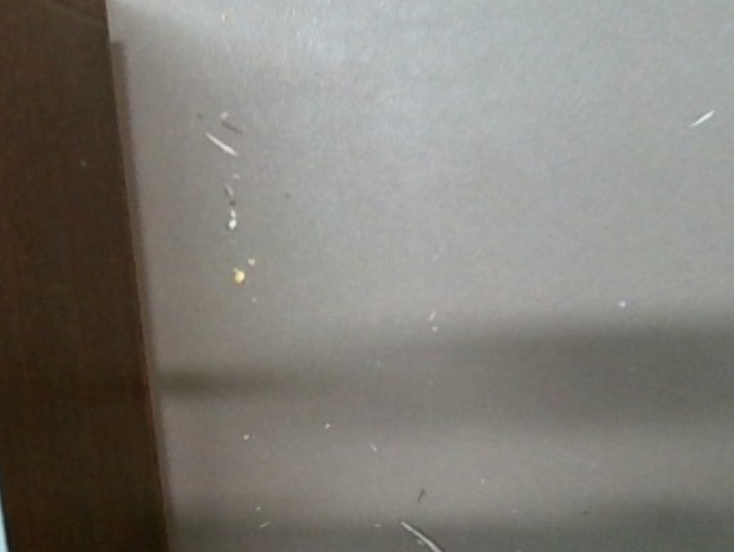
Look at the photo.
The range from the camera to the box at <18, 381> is 18.7 centimetres.
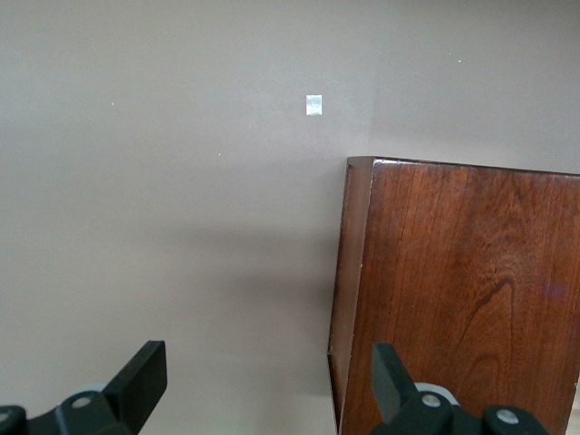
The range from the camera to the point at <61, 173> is 56.1 centimetres.
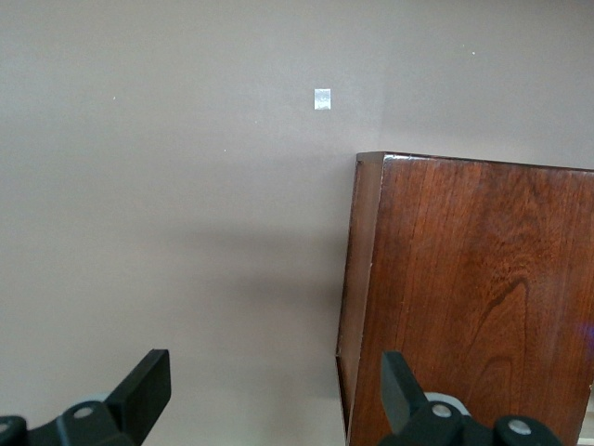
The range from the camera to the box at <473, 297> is 36.9 centimetres.
